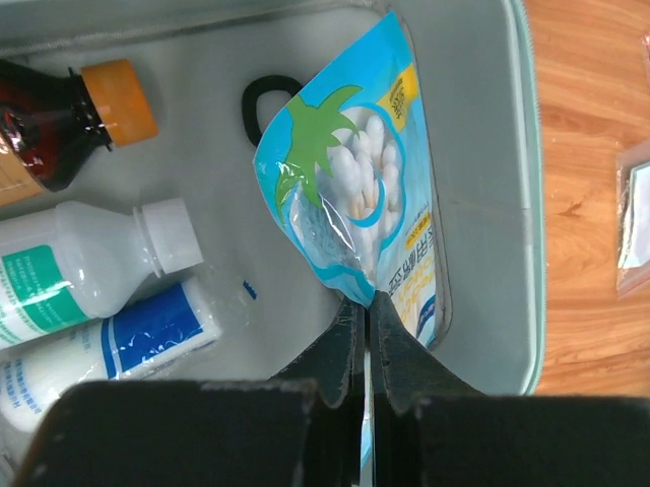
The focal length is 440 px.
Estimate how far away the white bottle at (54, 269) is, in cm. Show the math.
Actual size ≈ 4.1 cm
Edges: (36, 213), (72, 325)
Size in the image = sqrt((72 - 36)^2 + (325 - 213)^2) = 118 px
Distance = focal length * actual size / size in the image = 440 * 4.1 / 118 = 15.3 cm
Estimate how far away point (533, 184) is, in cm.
19.1
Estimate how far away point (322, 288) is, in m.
0.23
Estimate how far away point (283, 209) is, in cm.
11.8
